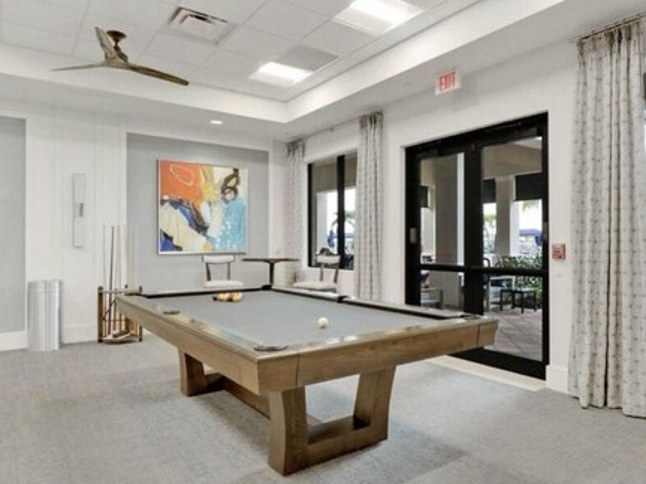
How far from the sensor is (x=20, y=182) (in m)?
5.82

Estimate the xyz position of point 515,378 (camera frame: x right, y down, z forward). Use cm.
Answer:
(174, 124, 420)

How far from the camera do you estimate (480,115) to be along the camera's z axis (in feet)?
15.2

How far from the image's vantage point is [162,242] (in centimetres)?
670

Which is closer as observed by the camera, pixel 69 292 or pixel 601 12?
pixel 601 12

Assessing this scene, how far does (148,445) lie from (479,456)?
1.94m

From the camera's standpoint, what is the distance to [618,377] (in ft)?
11.1

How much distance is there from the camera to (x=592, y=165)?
357 cm

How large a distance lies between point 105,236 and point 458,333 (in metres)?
5.31

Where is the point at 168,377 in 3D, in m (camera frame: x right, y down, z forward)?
(-1.40, 1.23, 4.32)

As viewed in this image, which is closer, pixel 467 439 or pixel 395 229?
pixel 467 439

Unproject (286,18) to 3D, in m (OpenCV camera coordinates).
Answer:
(-0.32, -1.98, 4.26)

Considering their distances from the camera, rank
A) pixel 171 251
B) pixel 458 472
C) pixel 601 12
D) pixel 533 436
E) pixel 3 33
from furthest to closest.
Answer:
pixel 171 251, pixel 3 33, pixel 601 12, pixel 533 436, pixel 458 472

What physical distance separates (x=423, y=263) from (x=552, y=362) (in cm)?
189

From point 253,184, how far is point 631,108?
5.35 m

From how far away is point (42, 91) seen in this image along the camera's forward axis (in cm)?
539

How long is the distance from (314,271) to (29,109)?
416 centimetres

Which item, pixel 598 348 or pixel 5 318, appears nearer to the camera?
pixel 598 348

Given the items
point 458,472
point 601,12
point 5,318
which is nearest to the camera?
point 458,472

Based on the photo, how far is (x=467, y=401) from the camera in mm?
3598

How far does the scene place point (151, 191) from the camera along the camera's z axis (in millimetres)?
6702

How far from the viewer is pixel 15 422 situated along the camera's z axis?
324 centimetres

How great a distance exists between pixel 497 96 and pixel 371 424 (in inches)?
130
